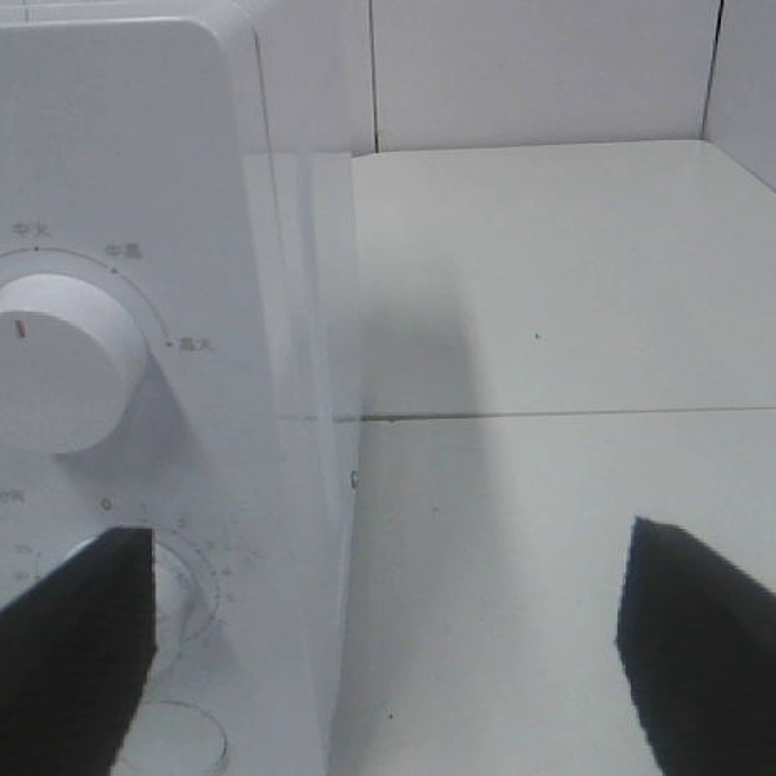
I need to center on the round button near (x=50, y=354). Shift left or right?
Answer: left
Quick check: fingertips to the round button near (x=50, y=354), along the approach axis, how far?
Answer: 66 mm
